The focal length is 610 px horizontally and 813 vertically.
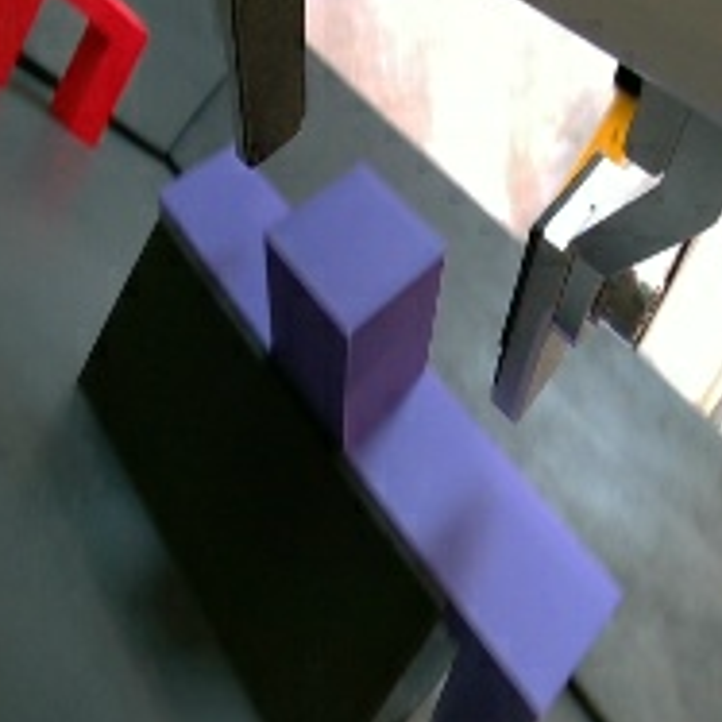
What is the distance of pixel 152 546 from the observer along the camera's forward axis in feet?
0.532

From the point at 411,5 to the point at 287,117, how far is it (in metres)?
0.539

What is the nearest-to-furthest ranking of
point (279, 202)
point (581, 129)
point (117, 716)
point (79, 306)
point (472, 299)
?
point (117, 716) → point (279, 202) → point (79, 306) → point (472, 299) → point (581, 129)

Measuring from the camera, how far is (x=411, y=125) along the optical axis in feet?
2.108

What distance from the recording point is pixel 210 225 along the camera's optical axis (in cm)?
18.5

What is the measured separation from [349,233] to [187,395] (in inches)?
2.47

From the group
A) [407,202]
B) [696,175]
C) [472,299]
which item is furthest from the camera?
[407,202]

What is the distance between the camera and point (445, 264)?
47.8 centimetres

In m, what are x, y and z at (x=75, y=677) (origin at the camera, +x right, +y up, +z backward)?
(-0.057, -0.047, -0.117)

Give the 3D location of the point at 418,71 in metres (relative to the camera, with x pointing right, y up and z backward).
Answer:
(0.061, 0.229, -0.638)

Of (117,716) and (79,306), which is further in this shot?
(79,306)

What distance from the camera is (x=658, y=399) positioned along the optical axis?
0.430 metres

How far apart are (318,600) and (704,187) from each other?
0.338 feet

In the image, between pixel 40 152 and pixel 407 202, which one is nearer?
pixel 40 152

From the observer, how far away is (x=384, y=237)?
0.455ft

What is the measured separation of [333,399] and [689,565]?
0.318m

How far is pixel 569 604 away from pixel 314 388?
6.9 centimetres

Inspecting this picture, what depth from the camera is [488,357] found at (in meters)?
0.436

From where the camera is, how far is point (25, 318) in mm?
193

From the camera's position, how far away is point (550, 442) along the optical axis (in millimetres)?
405

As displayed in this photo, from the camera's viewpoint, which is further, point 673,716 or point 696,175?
point 673,716

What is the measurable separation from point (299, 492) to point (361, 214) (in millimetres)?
53

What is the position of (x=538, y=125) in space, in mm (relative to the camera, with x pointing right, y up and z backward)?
(174, 173, -596)
